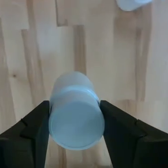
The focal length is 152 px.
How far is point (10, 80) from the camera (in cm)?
26.3
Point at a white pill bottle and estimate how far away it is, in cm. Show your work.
Location: (76, 116)
Edges: (50, 110), (101, 110)
Size in pixels = 101 − 50 = 51 px
Real size ≈ 3.1 cm
Distance = focal length × real size / size in pixels = 152 × 3.1 / 51 = 9.2 cm
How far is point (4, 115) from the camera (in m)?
0.282
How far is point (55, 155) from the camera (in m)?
0.311
